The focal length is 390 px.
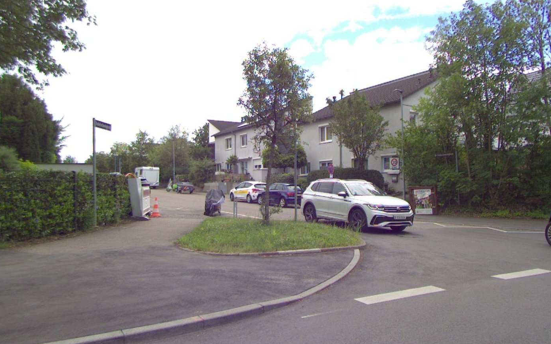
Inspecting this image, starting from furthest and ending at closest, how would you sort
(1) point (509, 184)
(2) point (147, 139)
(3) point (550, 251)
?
(2) point (147, 139)
(1) point (509, 184)
(3) point (550, 251)

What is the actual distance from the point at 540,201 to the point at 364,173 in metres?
9.24

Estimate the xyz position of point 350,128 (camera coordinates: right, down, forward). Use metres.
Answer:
(4.65, -2.62, 24.52)

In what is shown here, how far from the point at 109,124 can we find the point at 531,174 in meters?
17.7

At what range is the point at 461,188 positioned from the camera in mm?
20175

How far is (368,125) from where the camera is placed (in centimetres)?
2384

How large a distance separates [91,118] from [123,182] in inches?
134

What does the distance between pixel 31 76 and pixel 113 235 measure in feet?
19.8

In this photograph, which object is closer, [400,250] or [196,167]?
[400,250]

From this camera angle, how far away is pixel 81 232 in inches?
373

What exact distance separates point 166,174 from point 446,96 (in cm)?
4060

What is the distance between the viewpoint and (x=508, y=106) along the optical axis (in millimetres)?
19692

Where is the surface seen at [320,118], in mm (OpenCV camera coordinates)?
(3609, -4142, 31755)

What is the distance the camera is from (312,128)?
32564 millimetres

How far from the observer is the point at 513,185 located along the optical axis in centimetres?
1847

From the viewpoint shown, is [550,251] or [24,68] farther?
[24,68]

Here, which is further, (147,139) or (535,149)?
(147,139)

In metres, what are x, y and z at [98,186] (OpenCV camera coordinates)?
(-5.23, 0.40, 11.30)

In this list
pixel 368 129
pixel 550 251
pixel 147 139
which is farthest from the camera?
pixel 147 139

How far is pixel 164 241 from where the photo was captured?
8.59 meters

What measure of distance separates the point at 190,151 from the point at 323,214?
113ft

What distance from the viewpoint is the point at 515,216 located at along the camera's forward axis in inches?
686

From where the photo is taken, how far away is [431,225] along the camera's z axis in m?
14.0
